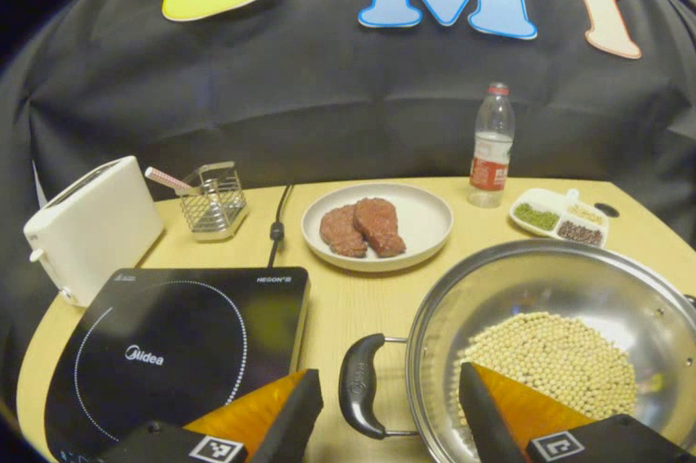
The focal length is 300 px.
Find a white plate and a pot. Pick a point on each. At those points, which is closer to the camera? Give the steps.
White plate: pixel (421, 227), depth ~ 39.9 cm
Pot: pixel (607, 297), depth ~ 23.1 cm
Depths: 23.1 < 39.9
Answer: pot
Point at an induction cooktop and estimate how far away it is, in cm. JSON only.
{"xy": [179, 348], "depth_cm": 18.2}
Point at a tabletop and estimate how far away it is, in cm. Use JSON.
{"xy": [365, 315], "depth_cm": 28.8}
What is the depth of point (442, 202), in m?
0.41
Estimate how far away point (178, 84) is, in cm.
39.2
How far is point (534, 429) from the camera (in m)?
0.08
